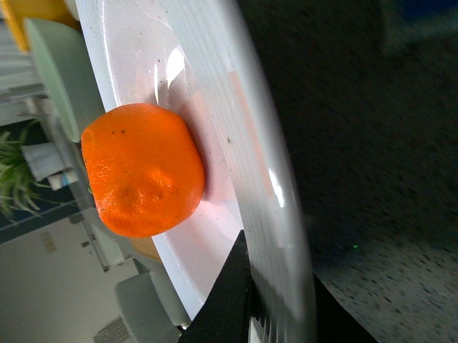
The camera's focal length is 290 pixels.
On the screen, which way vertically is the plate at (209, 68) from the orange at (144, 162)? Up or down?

up

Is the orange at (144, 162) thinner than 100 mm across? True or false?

true

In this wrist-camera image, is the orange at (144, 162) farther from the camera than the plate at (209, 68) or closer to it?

farther

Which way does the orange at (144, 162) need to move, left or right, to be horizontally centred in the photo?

right

